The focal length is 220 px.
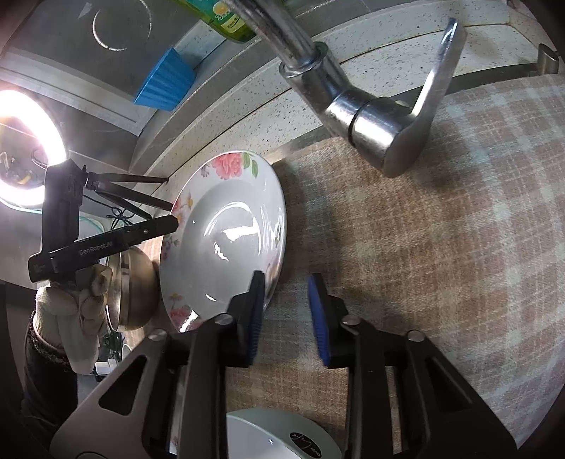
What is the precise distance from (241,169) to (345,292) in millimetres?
131

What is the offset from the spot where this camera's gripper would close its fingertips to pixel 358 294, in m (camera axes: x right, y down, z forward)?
(0.045, 0.008, -0.005)

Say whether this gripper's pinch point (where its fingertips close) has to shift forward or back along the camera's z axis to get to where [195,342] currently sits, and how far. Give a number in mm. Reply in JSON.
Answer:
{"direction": "back", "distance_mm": 66}

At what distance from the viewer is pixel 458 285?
9.0 cm

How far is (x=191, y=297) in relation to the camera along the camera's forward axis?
0.646ft

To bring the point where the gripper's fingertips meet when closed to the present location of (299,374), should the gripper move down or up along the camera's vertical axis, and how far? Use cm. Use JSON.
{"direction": "down", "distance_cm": 7.4}

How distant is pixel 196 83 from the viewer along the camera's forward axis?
259mm

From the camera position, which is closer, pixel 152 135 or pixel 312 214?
pixel 312 214

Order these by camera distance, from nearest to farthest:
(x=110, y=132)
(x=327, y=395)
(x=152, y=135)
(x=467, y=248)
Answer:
(x=467, y=248) → (x=327, y=395) → (x=152, y=135) → (x=110, y=132)

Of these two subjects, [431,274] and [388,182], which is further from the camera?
[388,182]

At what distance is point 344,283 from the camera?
0.131 metres

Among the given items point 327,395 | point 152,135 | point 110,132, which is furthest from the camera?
point 110,132

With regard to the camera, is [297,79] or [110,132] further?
[110,132]

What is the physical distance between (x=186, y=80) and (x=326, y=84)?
26.7 centimetres

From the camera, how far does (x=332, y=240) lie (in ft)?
0.470

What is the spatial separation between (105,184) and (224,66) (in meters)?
0.278

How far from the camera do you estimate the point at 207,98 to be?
0.264 meters

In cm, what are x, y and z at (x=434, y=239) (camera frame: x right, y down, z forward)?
(8.8, 1.0, 10.5)

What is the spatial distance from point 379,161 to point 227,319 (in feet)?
0.343

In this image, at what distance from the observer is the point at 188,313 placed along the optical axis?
0.603 feet

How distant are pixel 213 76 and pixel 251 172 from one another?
0.585ft

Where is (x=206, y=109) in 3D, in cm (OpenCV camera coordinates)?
(-11.6, -17.0, 28.0)

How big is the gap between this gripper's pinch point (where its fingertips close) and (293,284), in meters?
0.025

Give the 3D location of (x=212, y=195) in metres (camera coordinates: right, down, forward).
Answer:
(-0.074, -0.029, 0.217)

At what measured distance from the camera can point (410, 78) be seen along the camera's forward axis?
0.159m

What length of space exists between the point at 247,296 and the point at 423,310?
0.099 m

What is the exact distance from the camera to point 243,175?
0.186m
